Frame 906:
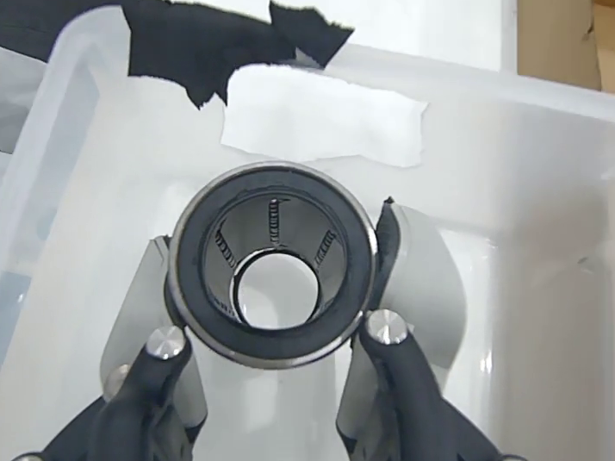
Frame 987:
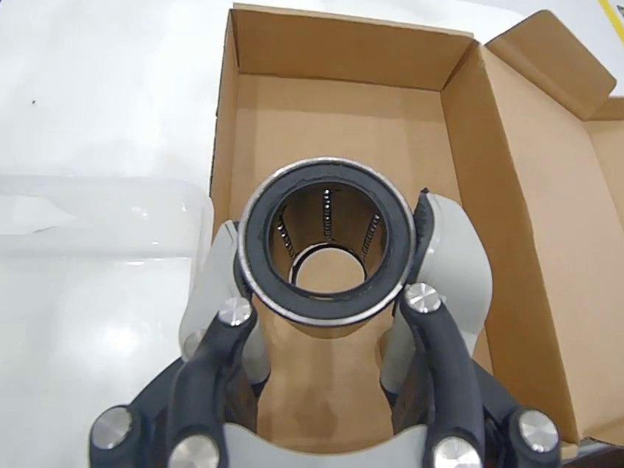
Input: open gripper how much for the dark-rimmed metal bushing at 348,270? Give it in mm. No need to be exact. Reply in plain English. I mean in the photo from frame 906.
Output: The real width of the dark-rimmed metal bushing at 348,270 is roughly 51 mm.
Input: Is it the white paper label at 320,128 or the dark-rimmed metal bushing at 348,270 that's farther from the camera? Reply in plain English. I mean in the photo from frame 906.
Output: Of the white paper label at 320,128 and the dark-rimmed metal bushing at 348,270, the one sitting further away is the white paper label.
